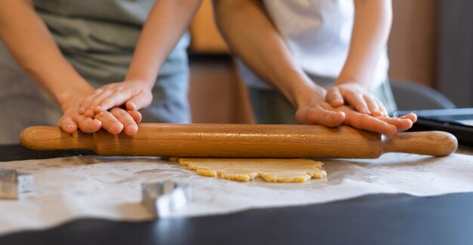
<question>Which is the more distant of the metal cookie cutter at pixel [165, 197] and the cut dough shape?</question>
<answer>The cut dough shape</answer>
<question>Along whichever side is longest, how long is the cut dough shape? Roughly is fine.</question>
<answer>137 millimetres</answer>
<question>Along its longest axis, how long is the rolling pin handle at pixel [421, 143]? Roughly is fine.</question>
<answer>76 millimetres</answer>
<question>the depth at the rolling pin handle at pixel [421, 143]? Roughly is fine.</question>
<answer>949 millimetres</answer>
